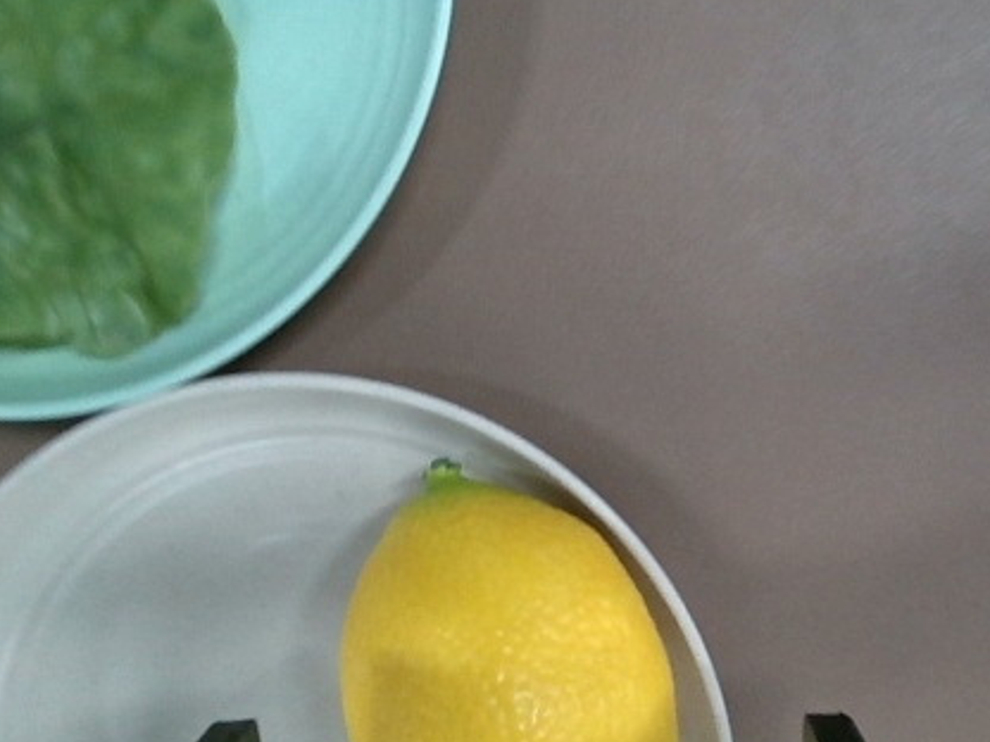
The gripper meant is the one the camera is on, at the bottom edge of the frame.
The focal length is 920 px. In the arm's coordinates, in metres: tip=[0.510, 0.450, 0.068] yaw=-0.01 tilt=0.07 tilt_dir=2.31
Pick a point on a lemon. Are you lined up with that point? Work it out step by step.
Lemon: at (508, 688)
Where the gripper would land: (535, 730)
Error right in the image ≈ -0.005 m
Error up in the image ≈ 0.007 m
Image right, in the arm's axes = (cos(yaw), sin(yaw)) = (cos(-0.01), sin(-0.01)) = (1.000, -0.010)
Image up, in the arm's axes = (-sin(yaw), cos(yaw)) = (0.010, 1.000)
Move = error right × image right + error up × image up = -0.005 × (1.000, -0.010) + 0.007 × (0.010, 1.000) = (-0.005, 0.007) m
Target = tip + move = (0.510, 0.450) + (-0.005, 0.007) = (0.505, 0.457) m
Length of the move = √((-0.005)² + 0.007²) = 0.009 m
Lined up (within 0.02 m)? 0.009 < 0.02, so yes
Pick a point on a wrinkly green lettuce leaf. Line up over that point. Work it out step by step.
Wrinkly green lettuce leaf: at (32, 53)
Where the gripper would land: (535, 730)
Error right in the image ≈ -0.116 m
Error up in the image ≈ 0.136 m
Image right, in the arm's axes = (cos(yaw), sin(yaw)) = (cos(-0.01), sin(-0.01)) = (1.000, -0.010)
Image up, in the arm's axes = (-sin(yaw), cos(yaw)) = (0.010, 1.000)
Move = error right × image right + error up × image up = -0.116 × (1.000, -0.010) + 0.136 × (0.010, 1.000) = (-0.115, 0.137) m
Target = tip + move = (0.510, 0.450) + (-0.115, 0.137) = (0.395, 0.587) m
Length of the move = √((-0.115)² + 0.137²) = 0.179 m
Lined up before the move (within 0.02 m)? 0.179 ≥ 0.02, so no
